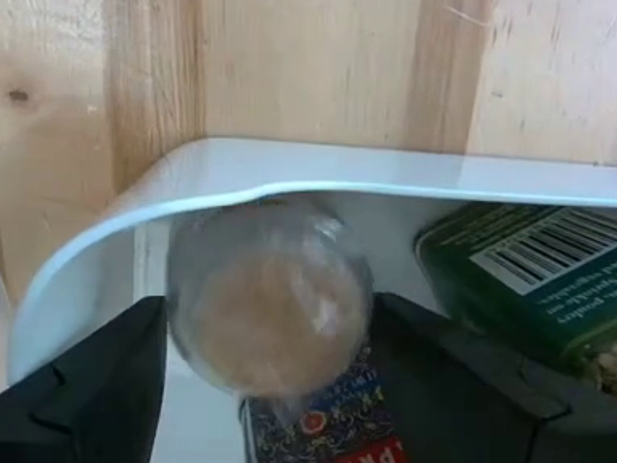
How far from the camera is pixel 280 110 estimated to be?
5.38 inches

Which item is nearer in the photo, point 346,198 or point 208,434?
point 346,198

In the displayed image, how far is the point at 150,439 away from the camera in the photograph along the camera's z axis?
87 millimetres

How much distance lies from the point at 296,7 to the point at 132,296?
8.9 centimetres

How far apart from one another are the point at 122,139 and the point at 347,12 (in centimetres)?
6.5

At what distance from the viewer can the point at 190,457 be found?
0.542 ft

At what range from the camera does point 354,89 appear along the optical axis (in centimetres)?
13.9

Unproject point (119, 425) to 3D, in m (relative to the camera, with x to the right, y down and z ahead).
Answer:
(-0.027, 0.027, 0.071)

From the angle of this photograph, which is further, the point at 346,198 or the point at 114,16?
the point at 346,198

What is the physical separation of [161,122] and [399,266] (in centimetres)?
7.7

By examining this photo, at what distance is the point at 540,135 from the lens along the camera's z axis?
153 millimetres

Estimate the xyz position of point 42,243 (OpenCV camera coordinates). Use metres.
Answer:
(-0.074, 0.003, 0.136)

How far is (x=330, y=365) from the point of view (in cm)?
9.9

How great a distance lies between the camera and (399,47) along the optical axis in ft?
0.45

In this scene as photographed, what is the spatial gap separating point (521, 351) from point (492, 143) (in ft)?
0.24

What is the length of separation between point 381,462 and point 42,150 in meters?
0.11

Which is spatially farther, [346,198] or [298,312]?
[346,198]

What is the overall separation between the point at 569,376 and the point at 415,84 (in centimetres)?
8.4

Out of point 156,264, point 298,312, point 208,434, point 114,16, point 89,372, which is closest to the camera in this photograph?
point 89,372

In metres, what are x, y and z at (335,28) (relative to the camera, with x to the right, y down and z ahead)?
(0.006, -0.050, 0.132)

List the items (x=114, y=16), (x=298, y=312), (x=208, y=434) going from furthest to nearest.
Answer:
(x=208, y=434)
(x=114, y=16)
(x=298, y=312)

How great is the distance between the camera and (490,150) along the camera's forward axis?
0.15 meters

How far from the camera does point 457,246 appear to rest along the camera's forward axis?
5.05 inches
